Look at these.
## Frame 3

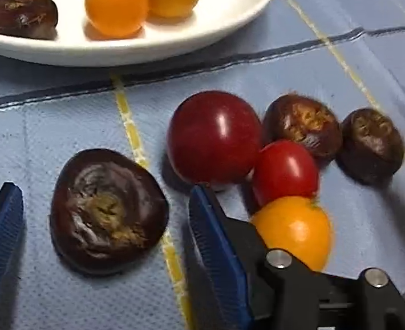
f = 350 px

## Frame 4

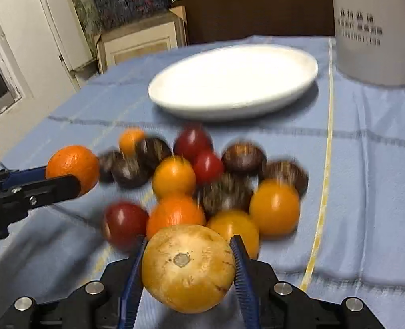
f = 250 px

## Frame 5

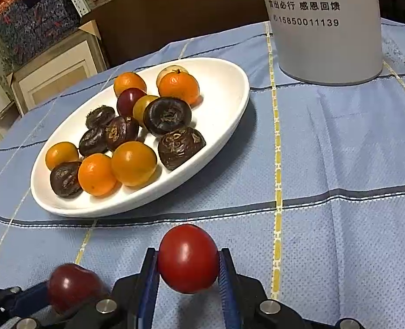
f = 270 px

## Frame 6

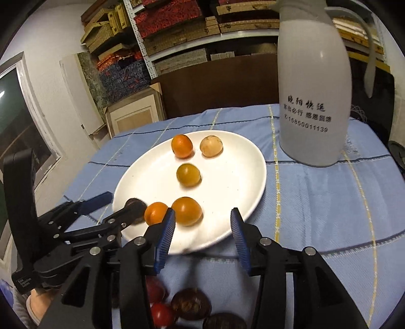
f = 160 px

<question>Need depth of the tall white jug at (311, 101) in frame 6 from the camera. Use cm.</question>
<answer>16.0 cm</answer>
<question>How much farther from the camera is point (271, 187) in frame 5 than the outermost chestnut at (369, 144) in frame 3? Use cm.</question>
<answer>3.1 cm</answer>
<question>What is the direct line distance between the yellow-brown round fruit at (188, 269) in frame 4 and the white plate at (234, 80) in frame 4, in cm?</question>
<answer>35.3 cm</answer>
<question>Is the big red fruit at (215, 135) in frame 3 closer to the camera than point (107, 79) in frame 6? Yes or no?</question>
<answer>yes</answer>
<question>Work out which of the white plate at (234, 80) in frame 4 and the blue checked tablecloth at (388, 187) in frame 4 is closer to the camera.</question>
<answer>the blue checked tablecloth</answer>
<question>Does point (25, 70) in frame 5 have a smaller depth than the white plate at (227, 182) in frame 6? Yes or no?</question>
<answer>no</answer>
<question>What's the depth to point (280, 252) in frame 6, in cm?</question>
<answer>6.6 cm</answer>
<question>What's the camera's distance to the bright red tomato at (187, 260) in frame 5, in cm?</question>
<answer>10.9 cm</answer>
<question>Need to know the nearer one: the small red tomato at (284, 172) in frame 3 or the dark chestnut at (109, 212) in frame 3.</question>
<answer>the dark chestnut</answer>
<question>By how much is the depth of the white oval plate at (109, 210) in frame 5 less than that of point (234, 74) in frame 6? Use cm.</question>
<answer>63.7 cm</answer>
